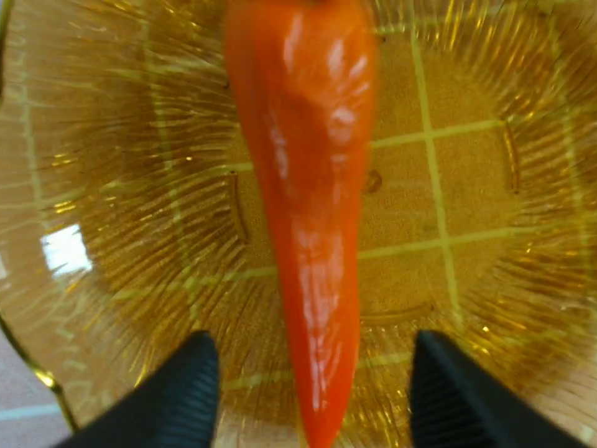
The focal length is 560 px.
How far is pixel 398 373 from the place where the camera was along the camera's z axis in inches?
4.14

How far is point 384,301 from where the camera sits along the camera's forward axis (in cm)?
21.0

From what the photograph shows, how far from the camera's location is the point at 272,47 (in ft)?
0.560

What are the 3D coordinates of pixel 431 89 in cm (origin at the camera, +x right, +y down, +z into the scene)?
(5.0, -5.0, 21.1)

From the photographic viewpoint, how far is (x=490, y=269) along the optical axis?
209 mm

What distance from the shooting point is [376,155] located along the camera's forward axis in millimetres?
211

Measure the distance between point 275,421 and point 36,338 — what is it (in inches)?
3.78

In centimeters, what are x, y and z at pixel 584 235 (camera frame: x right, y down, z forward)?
(10.6, 0.4, 20.8)

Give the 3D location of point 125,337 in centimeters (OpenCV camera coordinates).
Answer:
(-6.5, 4.3, 21.2)

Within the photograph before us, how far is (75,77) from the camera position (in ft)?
0.633

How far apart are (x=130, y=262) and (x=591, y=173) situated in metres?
0.174

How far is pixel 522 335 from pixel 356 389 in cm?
6.5

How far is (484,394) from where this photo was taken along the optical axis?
87 mm

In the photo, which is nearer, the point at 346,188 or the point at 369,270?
the point at 346,188

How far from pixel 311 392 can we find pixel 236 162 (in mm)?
88

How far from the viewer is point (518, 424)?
79 mm

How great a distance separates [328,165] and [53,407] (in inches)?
5.54

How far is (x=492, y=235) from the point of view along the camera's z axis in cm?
21.0

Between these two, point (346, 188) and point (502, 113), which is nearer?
point (346, 188)

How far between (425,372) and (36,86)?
0.162 m

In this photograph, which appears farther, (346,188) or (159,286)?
(159,286)
